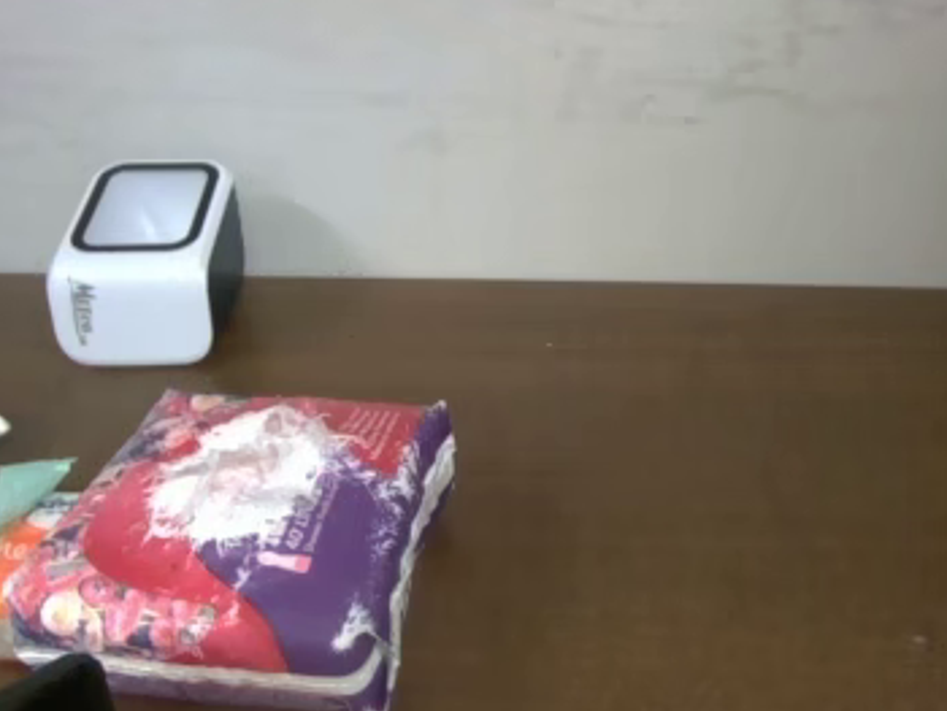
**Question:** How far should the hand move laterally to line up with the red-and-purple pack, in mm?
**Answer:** Left by 105 millimetres.

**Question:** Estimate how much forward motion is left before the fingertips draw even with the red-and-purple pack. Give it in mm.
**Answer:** Approx. 152 millimetres.

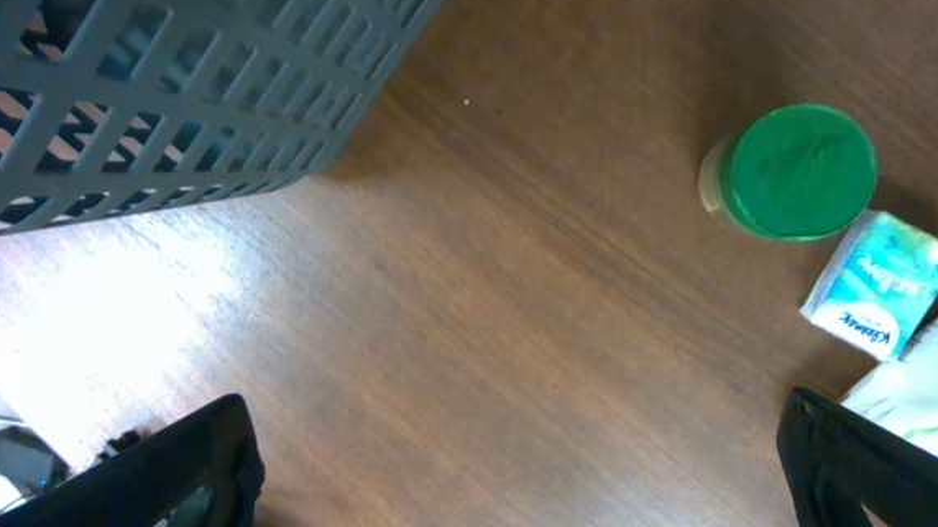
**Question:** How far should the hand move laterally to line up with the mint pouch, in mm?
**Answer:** Right by 208 millimetres.

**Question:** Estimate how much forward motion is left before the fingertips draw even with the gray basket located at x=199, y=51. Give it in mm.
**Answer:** Approx. 120 millimetres.

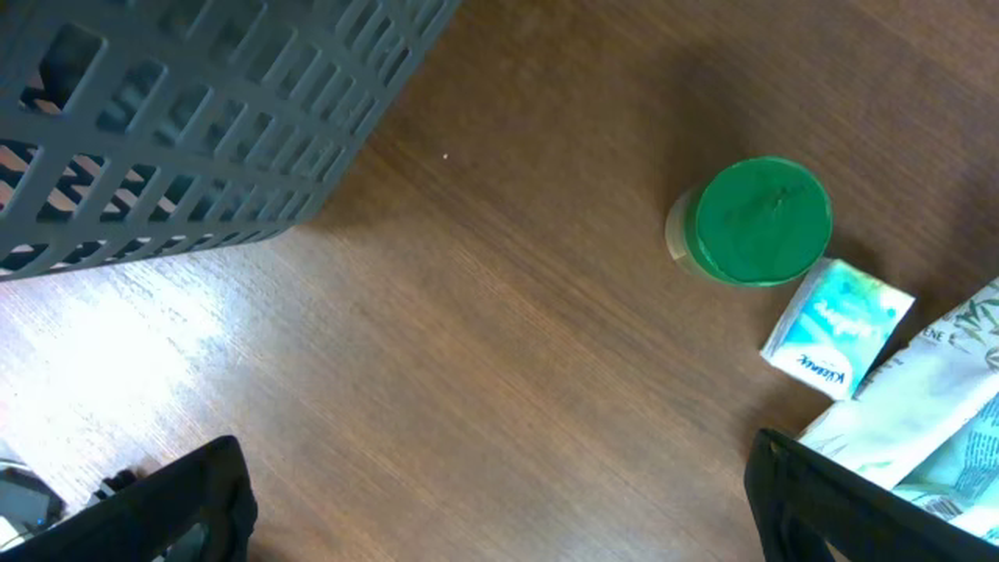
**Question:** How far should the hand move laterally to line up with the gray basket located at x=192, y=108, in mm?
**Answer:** Left by 114 millimetres.

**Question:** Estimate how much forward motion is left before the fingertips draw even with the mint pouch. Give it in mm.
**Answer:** Approx. 191 millimetres.

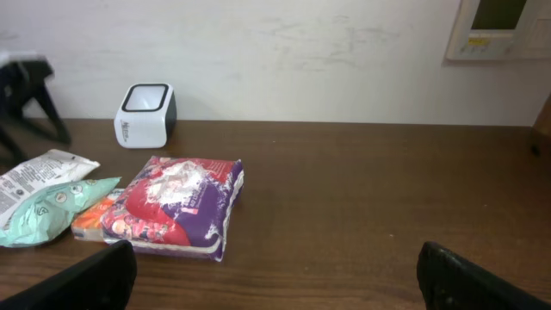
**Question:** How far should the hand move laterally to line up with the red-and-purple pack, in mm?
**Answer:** Left by 104 millimetres.

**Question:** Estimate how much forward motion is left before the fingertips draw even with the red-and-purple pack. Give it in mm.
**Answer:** Approx. 154 millimetres.

